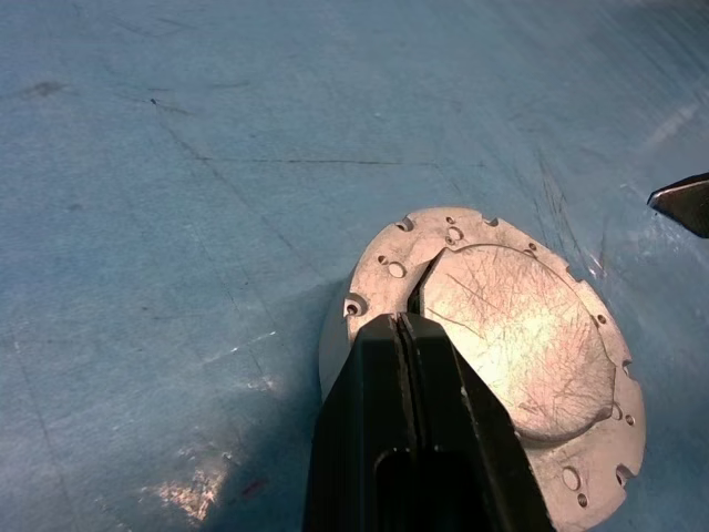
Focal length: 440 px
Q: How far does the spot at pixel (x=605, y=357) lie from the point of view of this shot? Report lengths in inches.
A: 4.8in.
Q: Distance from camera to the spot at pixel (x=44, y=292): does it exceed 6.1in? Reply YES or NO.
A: NO.
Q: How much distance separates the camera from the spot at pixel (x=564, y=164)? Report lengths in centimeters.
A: 27.2cm.
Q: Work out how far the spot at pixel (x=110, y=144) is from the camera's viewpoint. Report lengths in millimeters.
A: 157mm.
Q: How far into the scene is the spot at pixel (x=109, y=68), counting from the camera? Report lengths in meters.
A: 0.175m.
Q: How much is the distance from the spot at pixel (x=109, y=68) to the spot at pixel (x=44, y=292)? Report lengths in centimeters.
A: 10.3cm.
